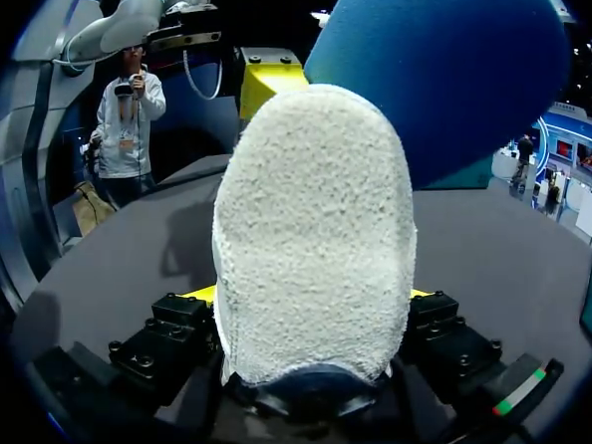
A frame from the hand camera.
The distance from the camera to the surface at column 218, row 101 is 2.142m.
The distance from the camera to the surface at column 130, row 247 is 0.208m.
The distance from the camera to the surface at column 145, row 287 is 0.153m.
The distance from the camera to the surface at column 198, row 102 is 2.112m.
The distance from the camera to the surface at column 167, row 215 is 0.297m.
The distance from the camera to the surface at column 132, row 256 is 0.193m.
